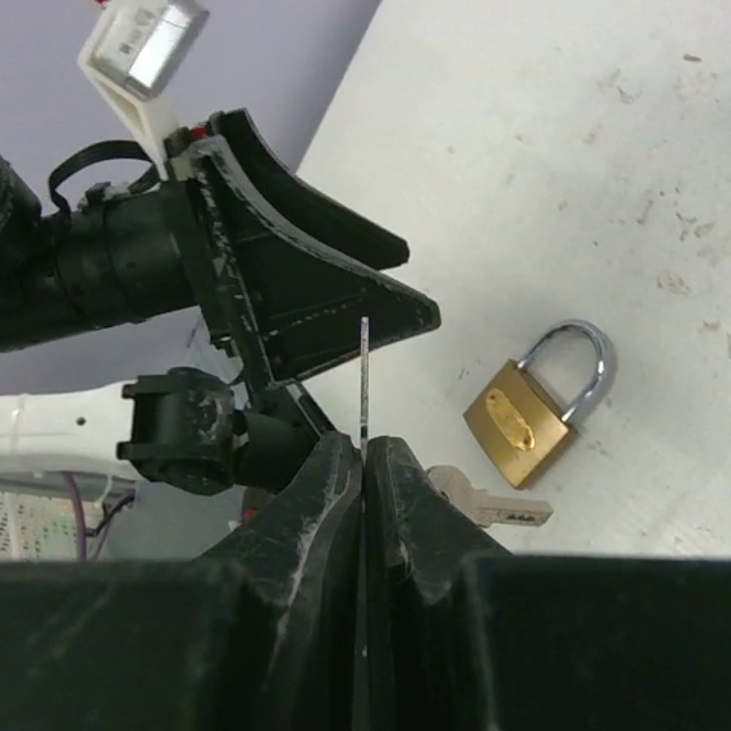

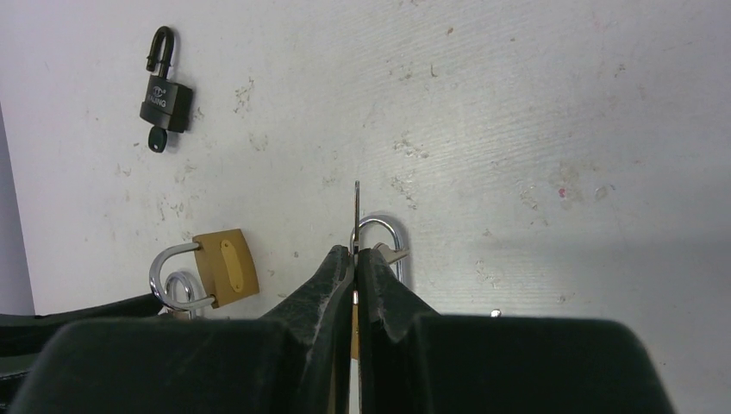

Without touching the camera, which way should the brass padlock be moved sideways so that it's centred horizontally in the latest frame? right
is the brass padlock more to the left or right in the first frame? right
